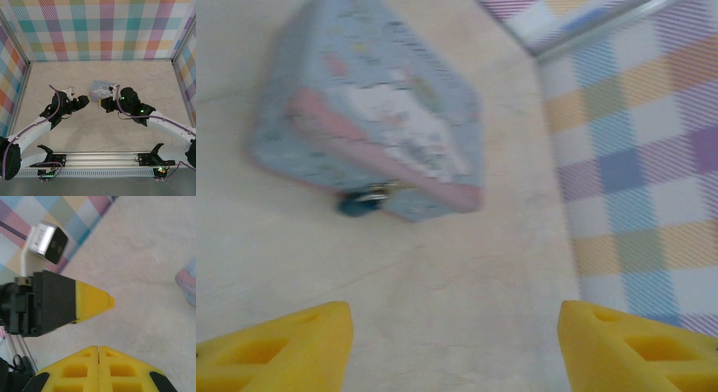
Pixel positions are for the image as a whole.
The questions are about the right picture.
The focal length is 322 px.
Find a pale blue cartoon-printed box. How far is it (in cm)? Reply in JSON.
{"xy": [366, 122], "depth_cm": 19.8}
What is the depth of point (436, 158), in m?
0.249
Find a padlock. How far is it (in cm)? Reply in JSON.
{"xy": [356, 205], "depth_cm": 24.5}
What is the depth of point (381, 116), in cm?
21.0
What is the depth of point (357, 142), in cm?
18.9
